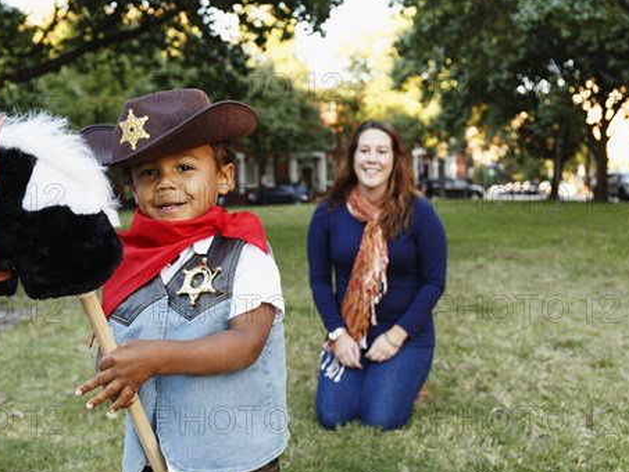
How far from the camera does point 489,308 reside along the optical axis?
8.25 metres

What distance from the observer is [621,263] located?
38.7 feet

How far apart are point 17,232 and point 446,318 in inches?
252

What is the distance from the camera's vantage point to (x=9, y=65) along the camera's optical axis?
12.1 meters

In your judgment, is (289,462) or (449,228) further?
(449,228)

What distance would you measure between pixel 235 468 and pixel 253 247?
64 cm

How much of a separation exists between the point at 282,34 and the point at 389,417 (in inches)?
358

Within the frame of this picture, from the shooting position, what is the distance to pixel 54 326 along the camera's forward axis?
771cm

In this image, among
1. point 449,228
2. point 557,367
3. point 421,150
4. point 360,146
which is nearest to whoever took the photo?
point 360,146

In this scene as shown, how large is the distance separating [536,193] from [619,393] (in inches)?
1669

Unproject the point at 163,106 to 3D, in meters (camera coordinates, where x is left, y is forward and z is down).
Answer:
(0.44, 2.19, -0.38)

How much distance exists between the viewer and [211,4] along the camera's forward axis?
1171cm

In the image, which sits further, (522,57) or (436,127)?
(436,127)

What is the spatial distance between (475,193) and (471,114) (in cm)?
1961

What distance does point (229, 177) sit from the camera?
2.35 m

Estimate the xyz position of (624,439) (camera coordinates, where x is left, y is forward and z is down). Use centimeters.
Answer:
(-169, 422, 111)

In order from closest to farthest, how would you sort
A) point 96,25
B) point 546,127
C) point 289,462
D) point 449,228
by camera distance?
point 289,462 → point 96,25 → point 449,228 → point 546,127

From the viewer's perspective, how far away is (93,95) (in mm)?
29005

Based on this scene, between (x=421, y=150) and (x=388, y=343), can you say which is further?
(x=421, y=150)

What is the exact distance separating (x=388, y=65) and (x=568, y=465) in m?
36.0

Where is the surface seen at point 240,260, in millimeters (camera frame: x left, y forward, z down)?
(210, 2158, 69)

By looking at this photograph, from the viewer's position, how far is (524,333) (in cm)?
692

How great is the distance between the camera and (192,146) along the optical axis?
2.12m
